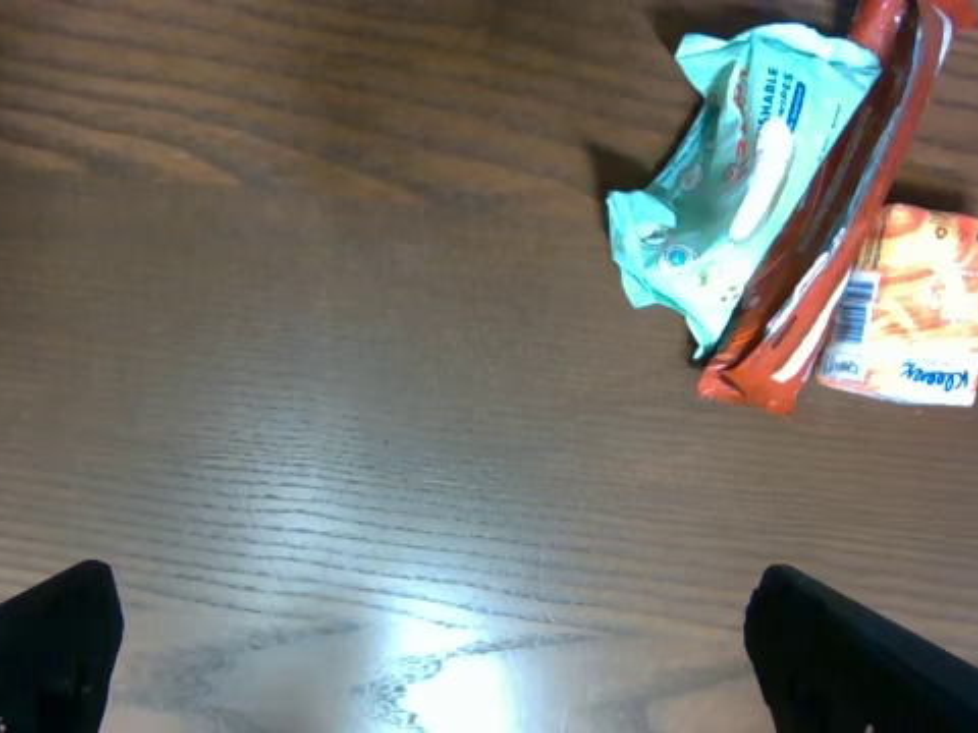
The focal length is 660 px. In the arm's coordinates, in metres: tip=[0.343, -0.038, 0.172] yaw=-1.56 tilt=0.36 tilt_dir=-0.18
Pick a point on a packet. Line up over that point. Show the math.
Packet: at (919, 302)
Where the gripper would land: (395, 403)
Error right in the picture: about 0.198 m
Error up in the picture: about 0.045 m
Picture right, in the arm's axes = (cos(yaw), sin(yaw)) = (cos(-1.56), sin(-1.56)) = (0.011, -1.000)
Picture up, in the arm's axes = (-sin(yaw), cos(yaw)) = (1.000, 0.011)
Move = error right * picture right + error up * picture up = 0.198 * (0.011, -1.000) + 0.045 * (1.000, 0.011) = (0.047, -0.198) m
Goal = tip + move = (0.343, -0.038) + (0.047, -0.198) = (0.390, -0.236) m
Length of the move = sqrt(0.047^2 + (-0.198)^2) = 0.204 m
Lined up to begin with (within 0.02 m)? 0.204 >= 0.02, so no
